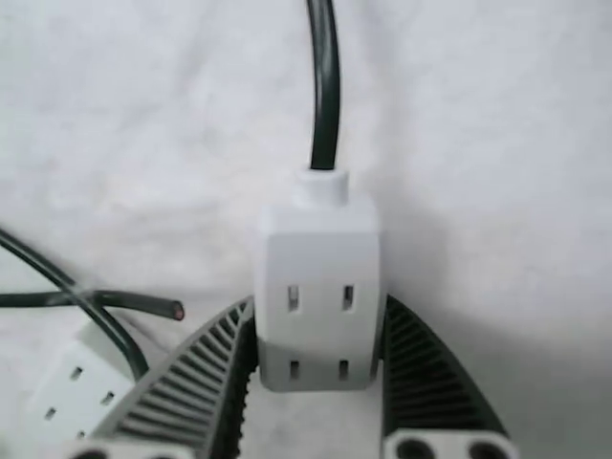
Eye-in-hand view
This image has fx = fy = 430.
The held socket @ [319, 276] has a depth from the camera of 10.1 cm.
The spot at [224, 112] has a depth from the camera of 12.9 cm.
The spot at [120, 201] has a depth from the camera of 14.6 cm.
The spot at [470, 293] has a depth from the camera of 13.0 cm.
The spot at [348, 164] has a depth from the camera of 12.6 cm.
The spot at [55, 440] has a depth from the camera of 16.0 cm.
